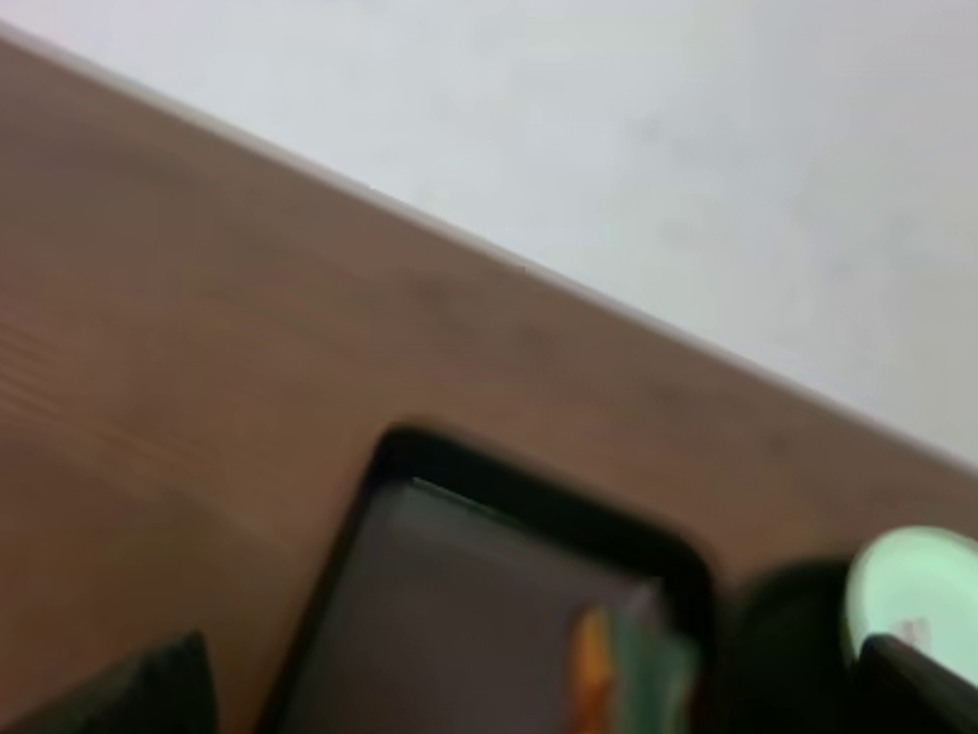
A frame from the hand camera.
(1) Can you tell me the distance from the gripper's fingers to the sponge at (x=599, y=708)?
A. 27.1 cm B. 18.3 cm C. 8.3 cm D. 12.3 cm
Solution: A. 27.1 cm
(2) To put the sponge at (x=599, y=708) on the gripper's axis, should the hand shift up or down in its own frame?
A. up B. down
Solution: B. down
